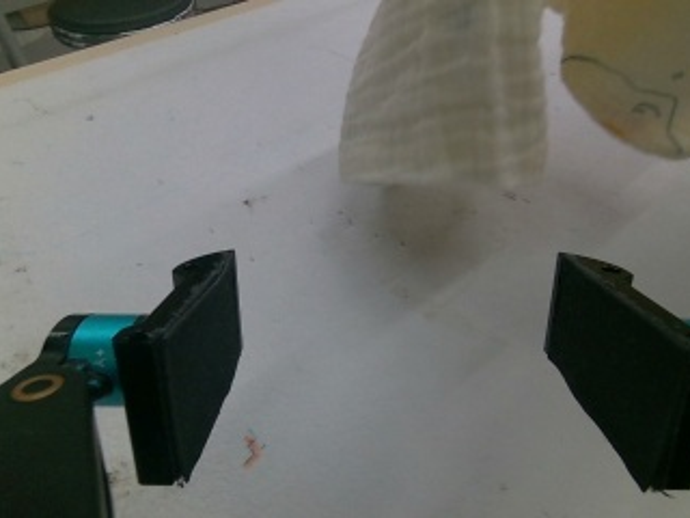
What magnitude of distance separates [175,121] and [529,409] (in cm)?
28.1

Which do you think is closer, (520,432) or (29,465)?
(29,465)

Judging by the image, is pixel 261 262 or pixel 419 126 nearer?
pixel 419 126

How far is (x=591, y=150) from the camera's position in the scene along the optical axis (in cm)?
29.5

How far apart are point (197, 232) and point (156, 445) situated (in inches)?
7.25

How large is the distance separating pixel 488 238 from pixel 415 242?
38mm

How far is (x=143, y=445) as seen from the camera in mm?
73

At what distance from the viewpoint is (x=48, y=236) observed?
9.65 inches

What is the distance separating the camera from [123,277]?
224 millimetres

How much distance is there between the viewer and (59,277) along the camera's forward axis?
0.224m

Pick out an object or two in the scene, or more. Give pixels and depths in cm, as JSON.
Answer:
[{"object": "cloth", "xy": [449, 98], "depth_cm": 17.2}]

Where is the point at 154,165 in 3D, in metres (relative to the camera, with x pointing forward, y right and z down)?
(0.288, -0.117, -0.058)

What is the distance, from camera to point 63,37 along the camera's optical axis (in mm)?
1009

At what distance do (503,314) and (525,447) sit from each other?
0.060 m

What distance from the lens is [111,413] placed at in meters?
0.177

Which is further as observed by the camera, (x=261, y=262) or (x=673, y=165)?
(x=673, y=165)

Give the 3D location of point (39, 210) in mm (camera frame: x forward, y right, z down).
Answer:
(259, -169, -27)

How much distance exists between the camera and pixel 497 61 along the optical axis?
0.527 ft
